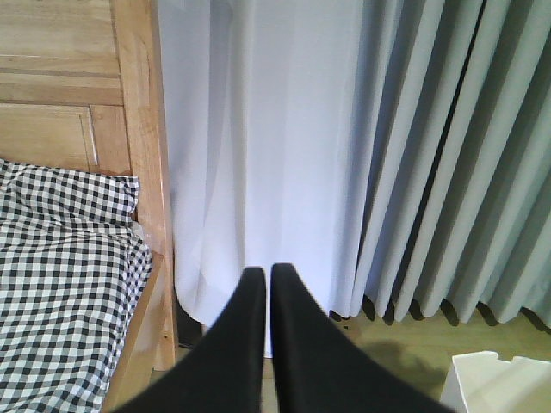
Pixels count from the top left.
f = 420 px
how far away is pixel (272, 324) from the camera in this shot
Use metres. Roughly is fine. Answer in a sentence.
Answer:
It's about 0.11 meters away.
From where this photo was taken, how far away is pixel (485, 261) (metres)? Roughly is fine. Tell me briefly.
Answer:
1.24 meters or so.
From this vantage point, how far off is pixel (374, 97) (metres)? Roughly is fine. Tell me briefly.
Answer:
Roughly 0.99 meters.
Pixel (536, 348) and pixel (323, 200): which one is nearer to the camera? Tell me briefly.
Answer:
Pixel (323, 200), it seems.
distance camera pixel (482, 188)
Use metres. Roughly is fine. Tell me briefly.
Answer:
Depth: 1.14 meters.
